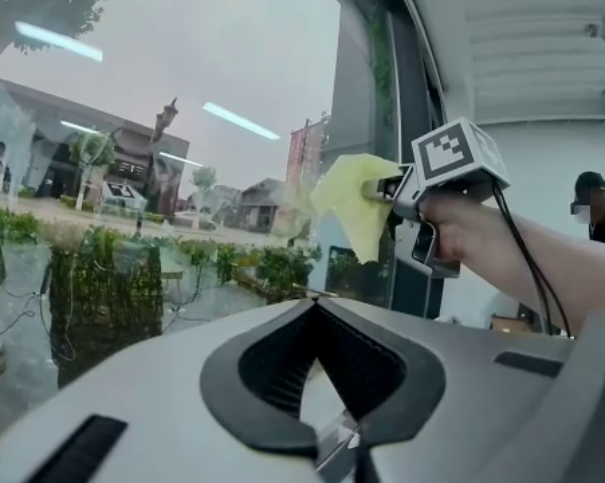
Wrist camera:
Comparing the cloth seen at 349,199 with the point at 397,109, the nearer to the camera is the cloth seen at 349,199.
In this image, the depth of the point at 348,191 is roughly 13 inches.
The point at 400,160 is at a depth of 26 inches.
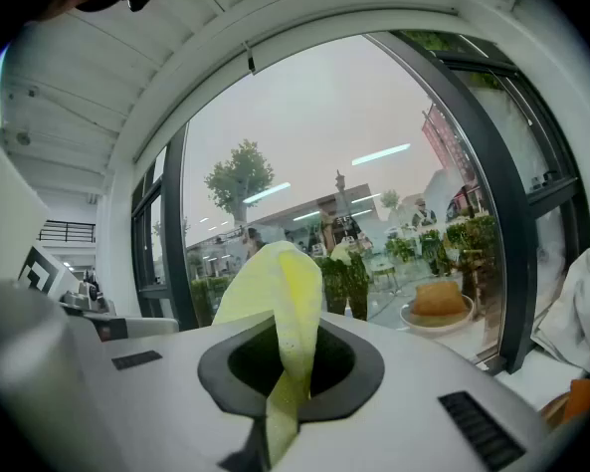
Comparing the point at 183,165 with the point at 326,348, the nearer to the camera is the point at 326,348.
In this image, the depth of the yellow cloth seen at 282,295 is roughly 3 inches.
The point at 175,181 is at a depth of 34 inches.
